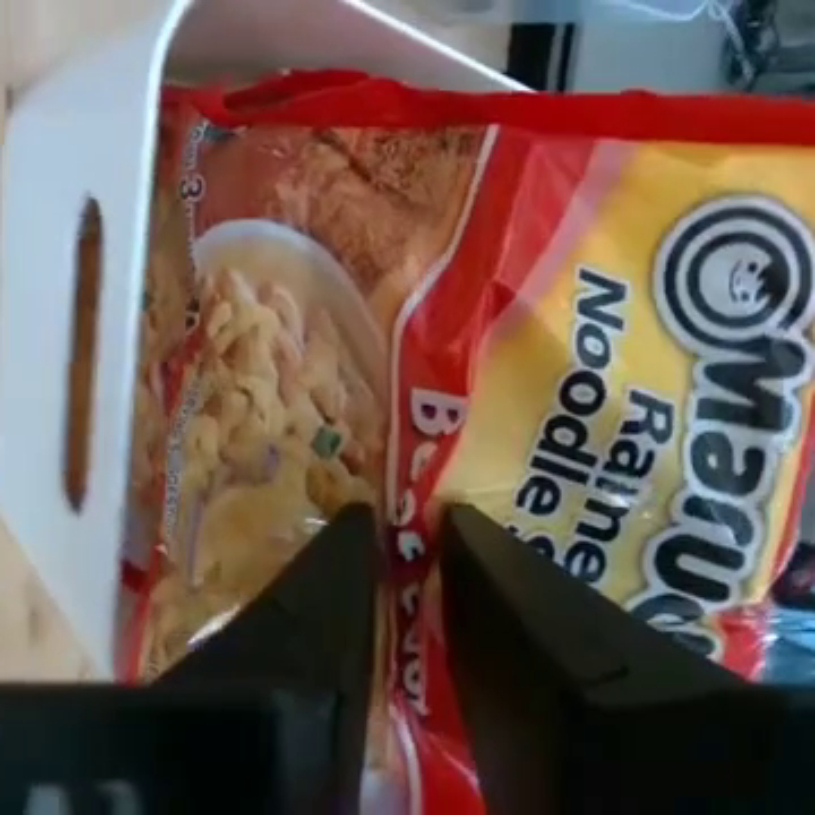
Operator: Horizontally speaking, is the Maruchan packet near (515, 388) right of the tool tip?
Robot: yes
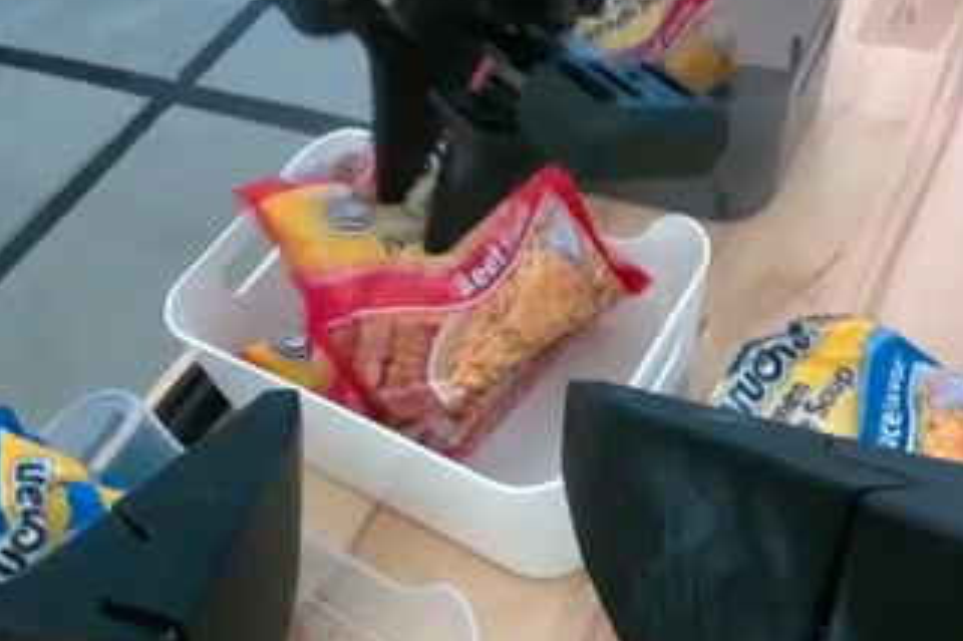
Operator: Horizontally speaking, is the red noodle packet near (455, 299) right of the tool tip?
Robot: yes
